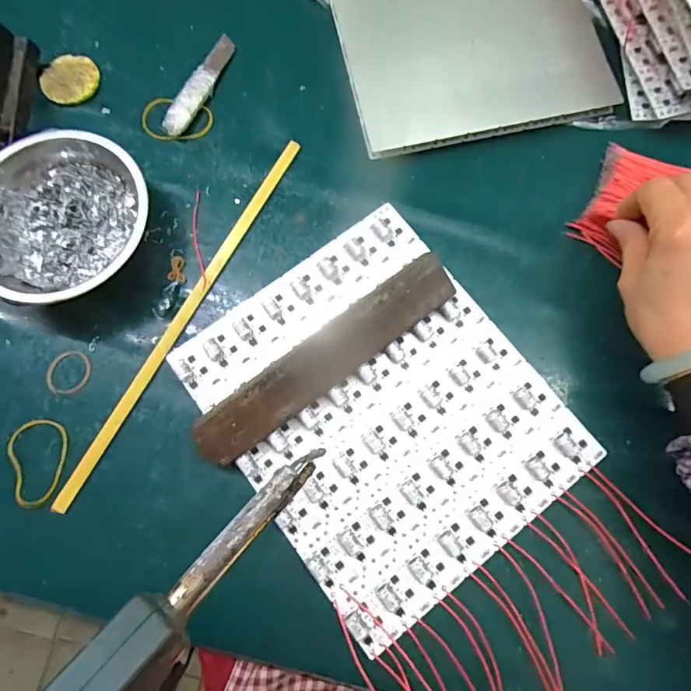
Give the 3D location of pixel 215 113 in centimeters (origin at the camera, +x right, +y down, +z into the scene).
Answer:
(-10.8, -19.3, 36.7)

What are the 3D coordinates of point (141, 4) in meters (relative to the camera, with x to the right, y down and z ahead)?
(-0.181, -0.303, 0.392)

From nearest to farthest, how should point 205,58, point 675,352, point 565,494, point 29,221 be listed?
1. point 675,352
2. point 565,494
3. point 29,221
4. point 205,58

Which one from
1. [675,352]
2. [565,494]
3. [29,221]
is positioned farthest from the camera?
[29,221]

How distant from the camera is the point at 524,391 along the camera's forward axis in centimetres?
30.5

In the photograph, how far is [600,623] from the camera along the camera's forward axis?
27.7 centimetres

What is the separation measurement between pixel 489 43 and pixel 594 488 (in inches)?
13.83

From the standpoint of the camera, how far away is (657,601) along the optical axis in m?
0.278

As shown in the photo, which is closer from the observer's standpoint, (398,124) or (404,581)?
(404,581)

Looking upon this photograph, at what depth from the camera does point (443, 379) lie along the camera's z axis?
31.4cm

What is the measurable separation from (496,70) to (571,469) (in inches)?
12.39

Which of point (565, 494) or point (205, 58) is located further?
point (205, 58)

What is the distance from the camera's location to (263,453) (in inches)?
11.89

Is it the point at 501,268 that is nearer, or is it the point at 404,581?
the point at 404,581

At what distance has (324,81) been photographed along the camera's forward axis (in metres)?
0.375

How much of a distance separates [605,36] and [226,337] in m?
0.398

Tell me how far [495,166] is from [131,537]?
385 millimetres

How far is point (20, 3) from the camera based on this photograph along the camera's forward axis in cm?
37.9

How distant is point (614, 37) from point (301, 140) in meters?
0.276

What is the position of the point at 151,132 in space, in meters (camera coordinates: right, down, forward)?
(-0.158, -0.173, 0.360)

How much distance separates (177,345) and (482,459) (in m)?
0.229

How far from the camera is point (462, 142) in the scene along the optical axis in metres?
0.360

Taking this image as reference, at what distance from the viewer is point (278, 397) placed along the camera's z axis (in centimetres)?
29.0
